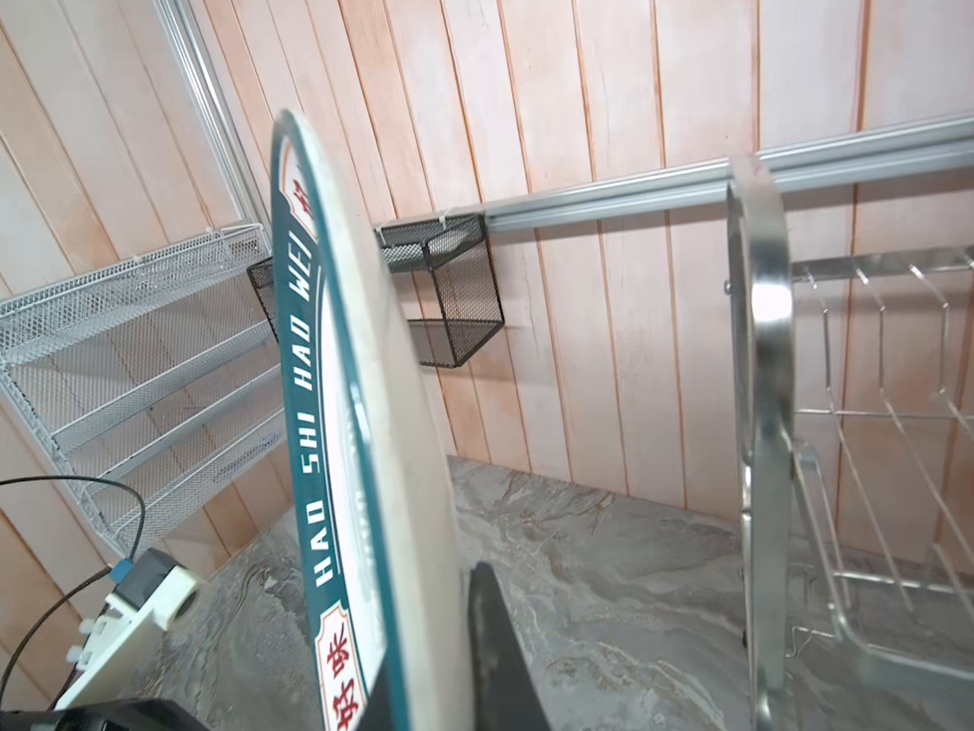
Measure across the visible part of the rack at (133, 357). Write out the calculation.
Real size ≈ 31.5 cm
Edges: (108, 267), (190, 512)
Apparent size = √((190 - 108)² + (512 - 267)²) = 258 px
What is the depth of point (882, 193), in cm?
35.5
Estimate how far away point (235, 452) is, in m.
0.655
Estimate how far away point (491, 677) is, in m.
0.064
